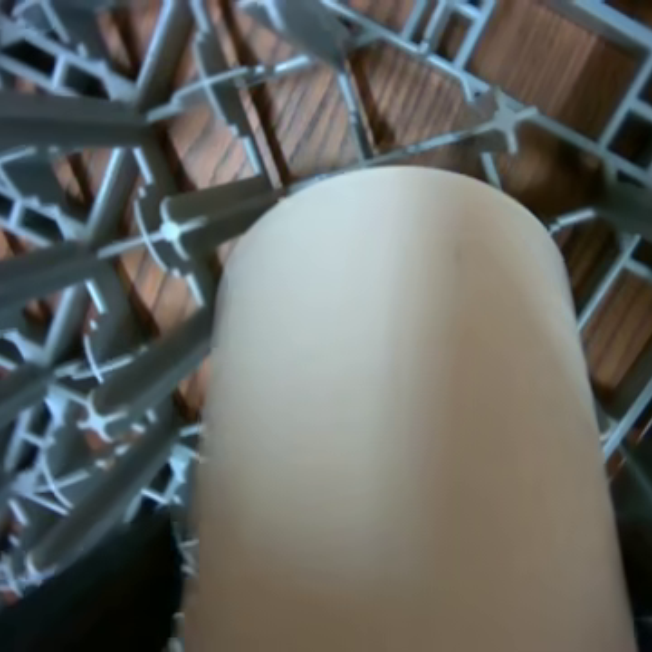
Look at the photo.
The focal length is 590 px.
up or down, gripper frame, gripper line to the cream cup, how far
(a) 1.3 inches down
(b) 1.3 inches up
(b)

